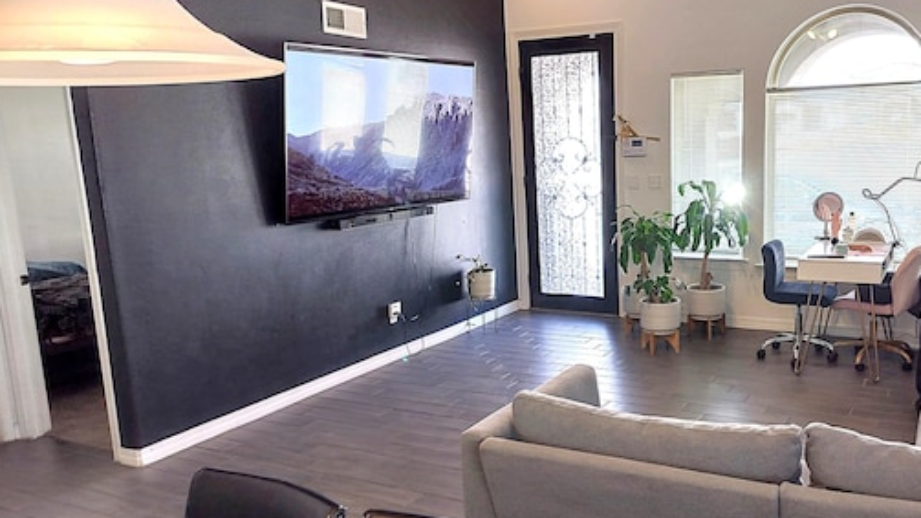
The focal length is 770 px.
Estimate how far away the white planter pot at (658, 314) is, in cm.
585.2
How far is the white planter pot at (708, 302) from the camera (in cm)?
613.7
